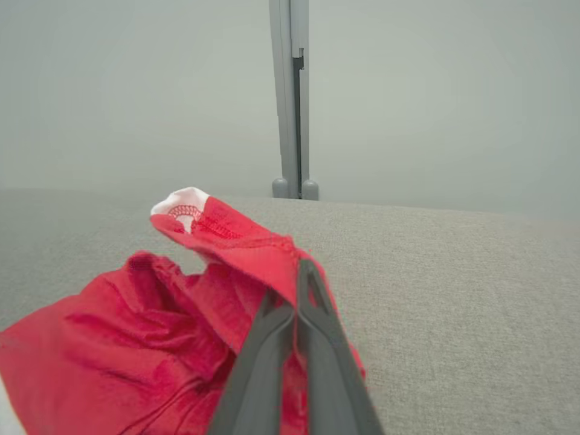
- measured depth of the point at 258,75: 61 centimeters
- proximity winner the point at 34,161 vs the point at 6,77: the point at 6,77
- viewer distance to the point at 20,84: 72 centimeters
- distance camera to the point at 127,188: 82 centimeters
- camera depth of the point at 314,204: 38 centimeters
- point-to-point distance the point at 127,188–the point at 258,75: 48 centimeters
- dist the point at 6,77 to the point at 314,204: 85 centimeters
